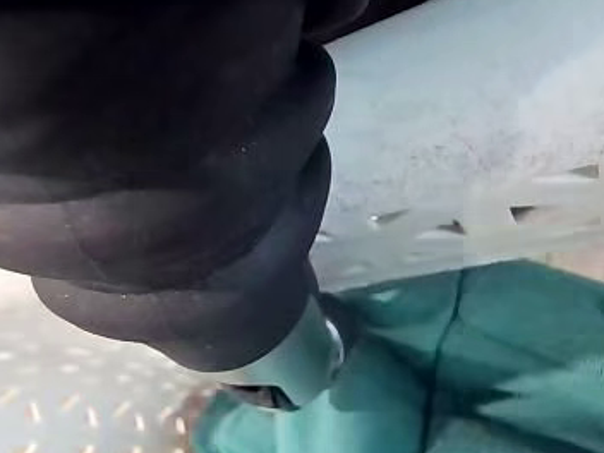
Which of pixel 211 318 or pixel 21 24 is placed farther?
pixel 211 318

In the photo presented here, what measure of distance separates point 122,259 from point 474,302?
93 millimetres

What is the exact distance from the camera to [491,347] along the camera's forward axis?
0.407ft

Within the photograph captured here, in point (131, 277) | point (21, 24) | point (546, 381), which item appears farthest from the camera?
point (546, 381)

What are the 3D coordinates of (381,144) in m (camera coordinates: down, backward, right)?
(-0.013, -0.083, 0.013)

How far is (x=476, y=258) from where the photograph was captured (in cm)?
10.3

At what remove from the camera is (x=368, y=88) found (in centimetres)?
7.9

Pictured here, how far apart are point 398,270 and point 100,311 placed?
0.203 feet

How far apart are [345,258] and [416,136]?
0.035 m

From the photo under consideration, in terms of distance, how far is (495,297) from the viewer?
126mm

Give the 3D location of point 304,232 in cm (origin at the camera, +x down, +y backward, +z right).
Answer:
(0.1, -7.2, 0.0)

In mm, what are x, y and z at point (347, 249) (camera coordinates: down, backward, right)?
(5, -104, 9)

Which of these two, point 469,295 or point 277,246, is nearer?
point 277,246

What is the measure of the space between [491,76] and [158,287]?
0.054 metres

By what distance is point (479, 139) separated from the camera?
78 millimetres

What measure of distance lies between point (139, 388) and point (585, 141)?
0.480 feet

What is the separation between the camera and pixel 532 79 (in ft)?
0.236

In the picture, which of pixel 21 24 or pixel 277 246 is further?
pixel 277 246

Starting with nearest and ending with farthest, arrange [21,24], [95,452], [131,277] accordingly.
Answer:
[21,24]
[131,277]
[95,452]

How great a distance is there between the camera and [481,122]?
7.7 centimetres

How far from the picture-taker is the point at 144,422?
0.540 ft

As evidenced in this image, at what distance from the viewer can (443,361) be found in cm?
13.0

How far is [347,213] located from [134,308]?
0.134 feet
